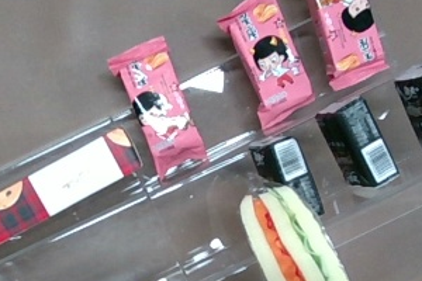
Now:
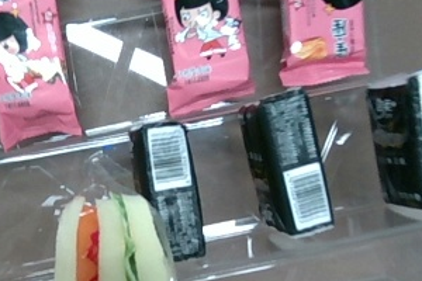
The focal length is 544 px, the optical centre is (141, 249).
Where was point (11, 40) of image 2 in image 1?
[154, 108]
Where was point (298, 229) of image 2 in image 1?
[378, 182]
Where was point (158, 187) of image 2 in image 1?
[287, 178]
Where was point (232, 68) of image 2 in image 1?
[300, 89]
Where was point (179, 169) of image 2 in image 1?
[298, 164]
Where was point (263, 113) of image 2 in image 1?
[340, 117]
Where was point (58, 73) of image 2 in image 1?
[188, 122]
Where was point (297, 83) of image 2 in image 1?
[344, 87]
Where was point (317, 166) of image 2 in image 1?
[380, 140]
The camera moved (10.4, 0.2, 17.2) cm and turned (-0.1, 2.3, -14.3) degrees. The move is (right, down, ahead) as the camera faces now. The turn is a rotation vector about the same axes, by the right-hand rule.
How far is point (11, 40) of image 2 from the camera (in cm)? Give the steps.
Same point in image 1: (154, 108)
Lens distortion: small
Corrected for the turn = (154, 108) rotated by (0.1, -2.3, 14.3) degrees = (167, 112)
Disparity in x = 167 − 11 = 156 px
Pixels from centre = 167 − 141 = 26 px
Depth = (focal length × move right − pixels from centre × move ahead) ÷ disparity = (544 × 10.4 − 26 × 17.2) ÷ 156 = (5657.6 − 447.2) ÷ 156 = 5210.4 ÷ 156 = 33.4 cm
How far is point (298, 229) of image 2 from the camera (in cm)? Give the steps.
Same point in image 1: (378, 182)
Lens distortion: small
Corrected for the turn = (378, 182) rotated by (0.1, -2.3, 14.3) degrees = (362, 239)
Disparity in x = 362 − 298 = 64 px
Pixels from centre = 362 − 141 = 221 px
Depth = (focal length × move right − pixels from centre × move ahead) ÷ disparity = (544 × 10.4 − 221 × 17.2) ÷ 64 = (5657.6 − 3801.2) ÷ 64 = 1856.4 ÷ 64 = 29.0 cm
